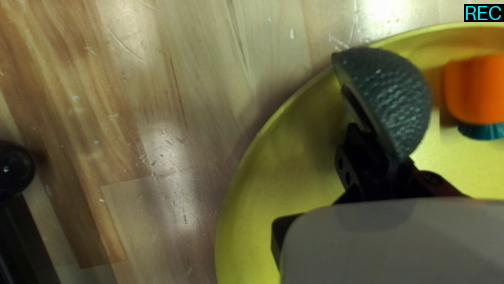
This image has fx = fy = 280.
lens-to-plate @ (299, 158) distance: 6.5 in.
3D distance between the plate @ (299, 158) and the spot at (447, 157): 3.4 in.
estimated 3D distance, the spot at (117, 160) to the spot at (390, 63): 6.1 in.
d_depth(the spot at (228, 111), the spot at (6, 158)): 1.5 in.
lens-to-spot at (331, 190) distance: 6.7 in.
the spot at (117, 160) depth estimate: 6.7 in.
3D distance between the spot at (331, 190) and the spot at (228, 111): 3.1 in.
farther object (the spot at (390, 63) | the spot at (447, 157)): The spot at (447, 157).
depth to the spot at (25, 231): 6.5 in.
